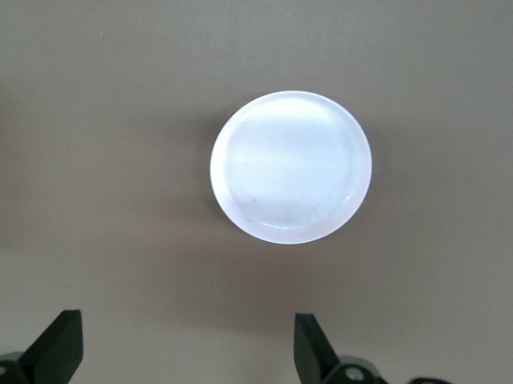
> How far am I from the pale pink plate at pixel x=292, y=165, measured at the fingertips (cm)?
30.2 cm.
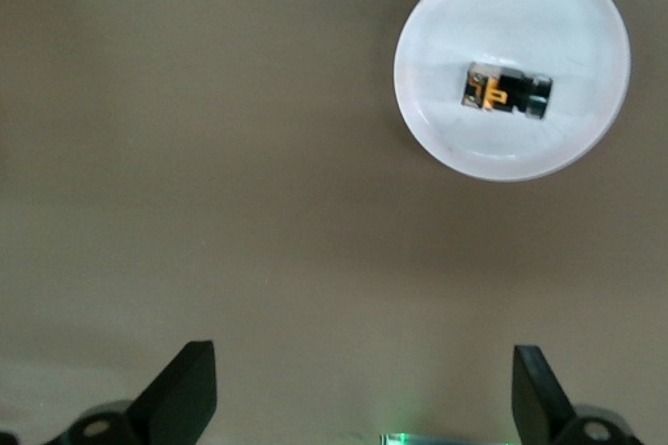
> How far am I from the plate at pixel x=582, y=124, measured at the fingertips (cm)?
32.6 cm.
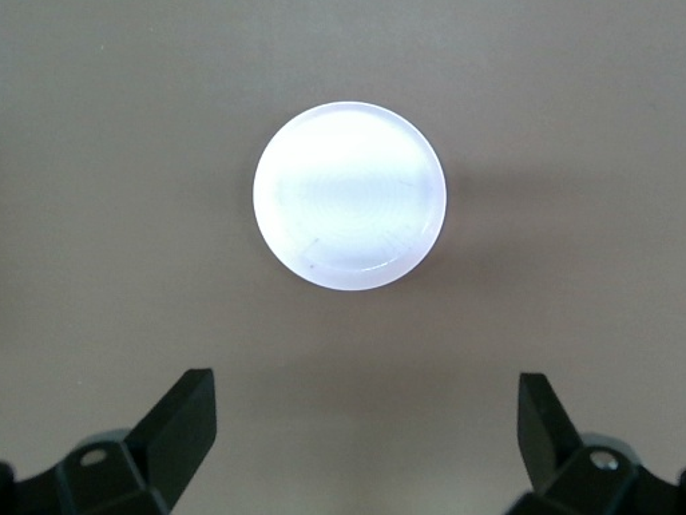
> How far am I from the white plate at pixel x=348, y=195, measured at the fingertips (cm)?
35.6 cm.
